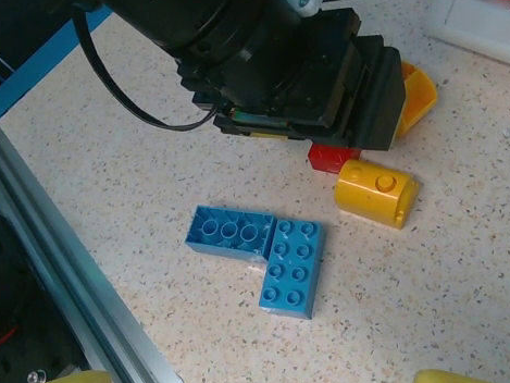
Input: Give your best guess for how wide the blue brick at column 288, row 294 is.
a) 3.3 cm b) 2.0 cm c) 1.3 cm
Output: a)
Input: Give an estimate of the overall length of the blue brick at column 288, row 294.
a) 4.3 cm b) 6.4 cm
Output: b)
